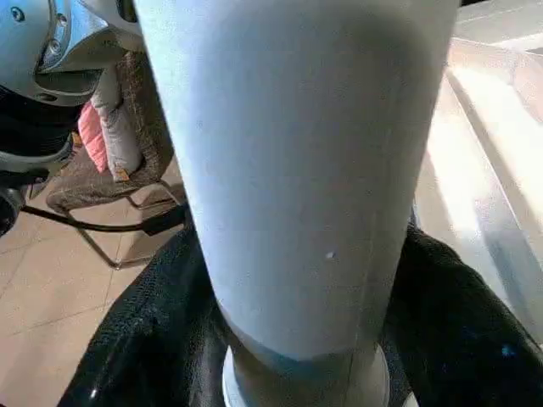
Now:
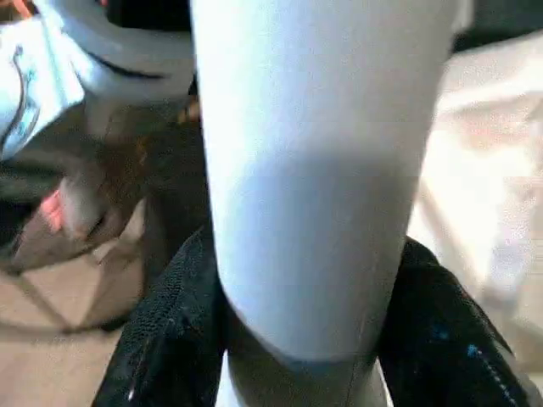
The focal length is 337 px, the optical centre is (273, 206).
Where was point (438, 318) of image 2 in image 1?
on the gripper
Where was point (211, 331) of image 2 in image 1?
on the gripper
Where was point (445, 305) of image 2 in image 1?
on the gripper
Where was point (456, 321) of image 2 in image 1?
on the gripper
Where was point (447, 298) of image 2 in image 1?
on the gripper
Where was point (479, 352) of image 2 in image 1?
on the gripper
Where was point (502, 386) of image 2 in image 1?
on the gripper
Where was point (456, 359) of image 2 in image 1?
on the gripper
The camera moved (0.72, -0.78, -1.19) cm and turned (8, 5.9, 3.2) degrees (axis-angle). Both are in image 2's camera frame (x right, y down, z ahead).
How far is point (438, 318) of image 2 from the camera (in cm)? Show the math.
Match in image 1: it moves with the camera, so can't triangulate
Estimated depth ≈ 6.7 cm
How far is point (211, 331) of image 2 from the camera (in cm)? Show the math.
Match in image 1: it moves with the camera, so can't triangulate
Estimated depth ≈ 7.3 cm
